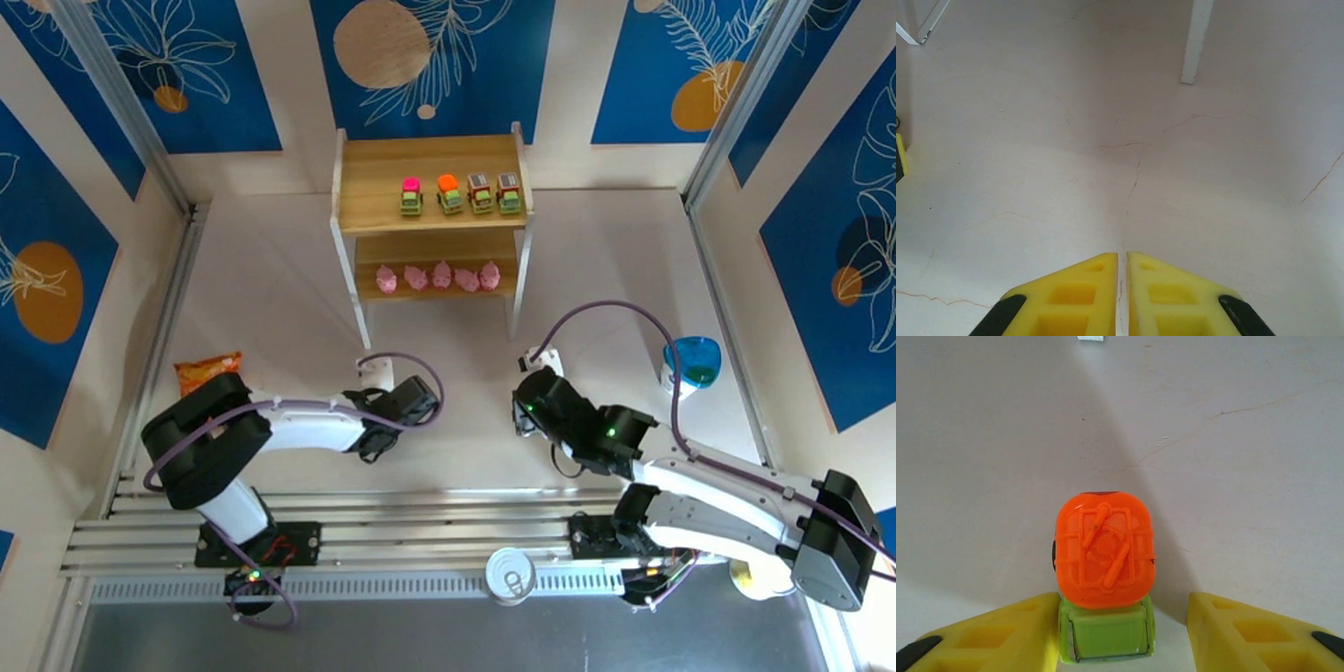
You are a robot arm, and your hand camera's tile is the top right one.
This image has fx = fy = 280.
camera depth of the surface at 1179,45: 25.6 cm
the bare table located at 1036,140 camera distance: 23.6 cm
larger camera distance the surface at 1323,17 or the white shelf leg located at 1195,42: the surface at 1323,17
camera proximity the surface at 939,271 vs the surface at 1147,57: the surface at 939,271
